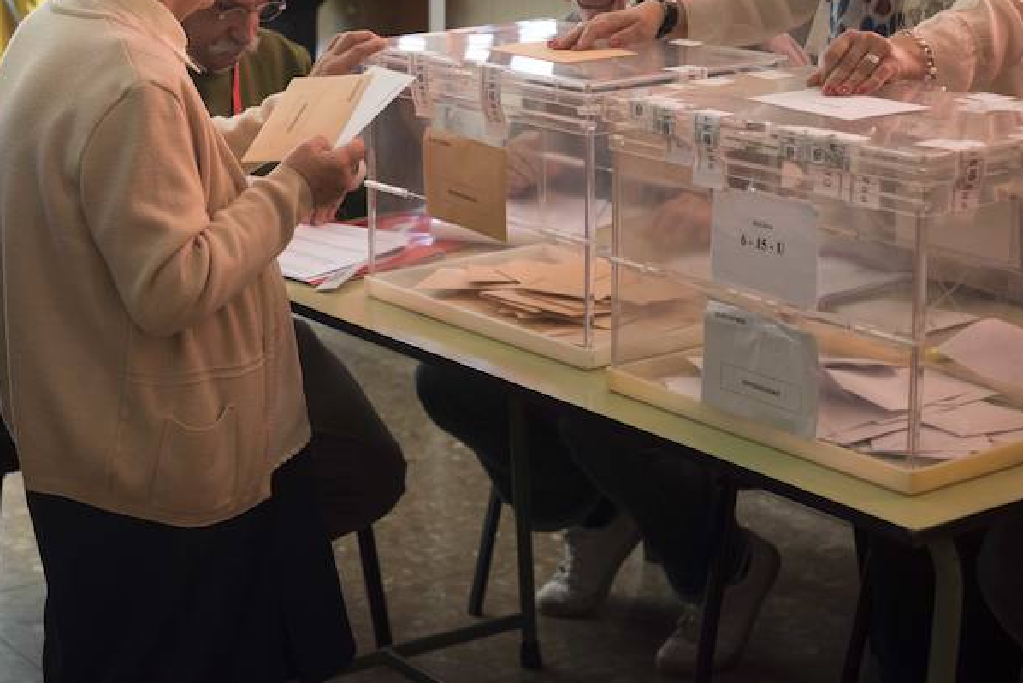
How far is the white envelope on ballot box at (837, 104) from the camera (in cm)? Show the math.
Endpoints: (757, 96), (902, 114)
Real size ≈ 17.0 cm
Size in pixels = √((902 - 757)² + (114 - 96)²) = 146 px
Focal length ≈ 1790 px
Depth = focal length × real size / size in pixels = 1790 × 17.0 / 146 = 208.4 cm
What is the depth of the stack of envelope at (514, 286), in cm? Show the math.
Endpoints: (420, 282), (611, 287)
Real size ≈ 27.0 cm
Size in pixels = √((611 - 420)² + (287 - 282)²) = 191 px
Depth = focal length × real size / size in pixels = 1790 × 27.0 / 191 = 253.0 cm
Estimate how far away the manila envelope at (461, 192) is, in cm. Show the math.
Endpoints: (428, 128), (504, 241)
Real size ≈ 18.6 cm
Size in pixels = √((504 - 428)² + (241 - 128)²) = 136 px
Depth = focal length × real size / size in pixels = 1790 × 18.6 / 136 = 244.8 cm
